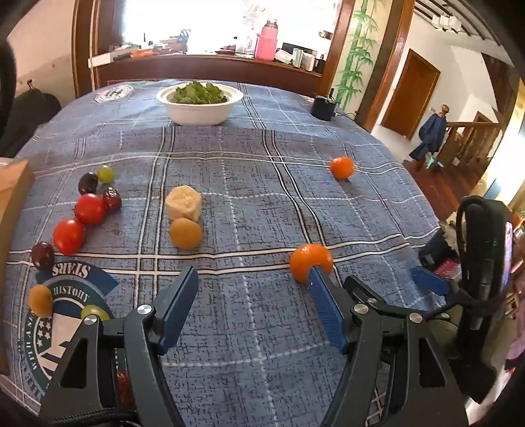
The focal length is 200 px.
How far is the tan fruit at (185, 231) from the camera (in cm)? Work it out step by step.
True size ≈ 3.1 cm
Edge pixels: (180, 248), (190, 219)
Size in the image = √((190 - 180)² + (248 - 219)²) = 31 px
Distance from the camera = focal length × true size / size in the image = 200 × 3.1 / 31 = 20.0 cm
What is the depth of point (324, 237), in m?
0.259
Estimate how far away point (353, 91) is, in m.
0.770
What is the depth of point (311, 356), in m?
0.140
